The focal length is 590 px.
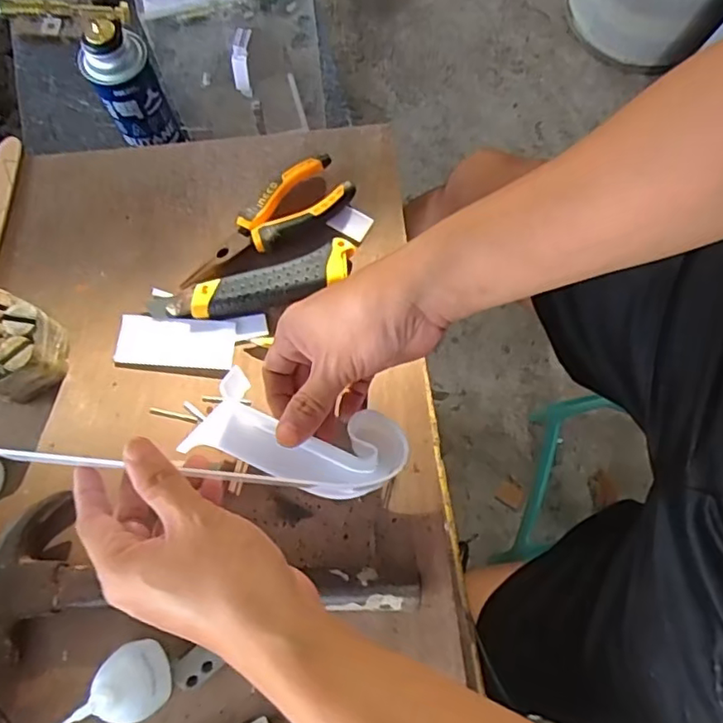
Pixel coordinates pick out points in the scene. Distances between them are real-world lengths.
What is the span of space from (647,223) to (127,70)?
0.515 m

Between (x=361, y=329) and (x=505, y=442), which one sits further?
(x=505, y=442)

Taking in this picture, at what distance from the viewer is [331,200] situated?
1.574ft

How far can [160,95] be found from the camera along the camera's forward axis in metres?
0.636

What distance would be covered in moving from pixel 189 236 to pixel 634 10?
126.9cm

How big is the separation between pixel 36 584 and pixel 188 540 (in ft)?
0.602

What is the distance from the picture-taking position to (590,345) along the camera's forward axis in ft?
1.752

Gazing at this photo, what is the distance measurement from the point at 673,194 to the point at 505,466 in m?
0.940

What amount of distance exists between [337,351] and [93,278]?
0.253 m

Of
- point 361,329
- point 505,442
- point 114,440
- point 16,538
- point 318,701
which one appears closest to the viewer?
point 318,701

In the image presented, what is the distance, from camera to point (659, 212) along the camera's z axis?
323 mm

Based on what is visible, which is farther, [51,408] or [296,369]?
[51,408]

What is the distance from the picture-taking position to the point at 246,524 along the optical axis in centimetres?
30.6

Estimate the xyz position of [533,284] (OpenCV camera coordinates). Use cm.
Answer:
(10.3, -4.5, 35.1)

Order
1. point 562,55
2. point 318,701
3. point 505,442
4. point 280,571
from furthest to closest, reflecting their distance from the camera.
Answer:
point 562,55
point 505,442
point 280,571
point 318,701

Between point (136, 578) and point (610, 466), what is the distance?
1.090 m

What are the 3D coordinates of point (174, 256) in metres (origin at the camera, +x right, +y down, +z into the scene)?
(-0.153, -0.087, 0.485)

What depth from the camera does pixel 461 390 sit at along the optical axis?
1.235m

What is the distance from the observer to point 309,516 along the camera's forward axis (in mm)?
431

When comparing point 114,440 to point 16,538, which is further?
point 114,440

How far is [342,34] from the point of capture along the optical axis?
1.477m

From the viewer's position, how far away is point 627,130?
0.322 m

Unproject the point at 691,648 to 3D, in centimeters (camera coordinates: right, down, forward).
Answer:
(23.2, 20.2, 41.6)
